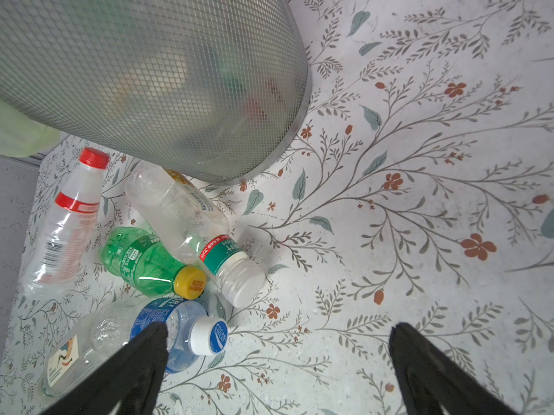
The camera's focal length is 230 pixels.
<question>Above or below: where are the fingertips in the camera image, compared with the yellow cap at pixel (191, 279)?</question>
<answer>below</answer>
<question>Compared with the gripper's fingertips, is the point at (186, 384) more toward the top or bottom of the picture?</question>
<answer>bottom</answer>
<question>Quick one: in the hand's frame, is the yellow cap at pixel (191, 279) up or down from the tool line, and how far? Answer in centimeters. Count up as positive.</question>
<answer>-9.0</answer>
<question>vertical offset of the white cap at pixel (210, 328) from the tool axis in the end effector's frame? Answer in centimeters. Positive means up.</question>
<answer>-10.6</answer>
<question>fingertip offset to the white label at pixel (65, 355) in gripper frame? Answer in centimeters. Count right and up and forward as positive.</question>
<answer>(-25.6, -19.2, 11.4)</answer>
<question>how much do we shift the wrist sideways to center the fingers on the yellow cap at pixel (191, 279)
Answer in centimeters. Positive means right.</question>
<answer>-9.2</answer>
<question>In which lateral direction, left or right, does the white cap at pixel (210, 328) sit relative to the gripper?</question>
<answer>left</answer>
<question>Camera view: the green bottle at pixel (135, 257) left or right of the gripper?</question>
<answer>left</answer>
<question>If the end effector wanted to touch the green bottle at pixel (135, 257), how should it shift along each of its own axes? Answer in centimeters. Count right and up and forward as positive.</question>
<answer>(-16.1, -8.1, 14.9)</answer>
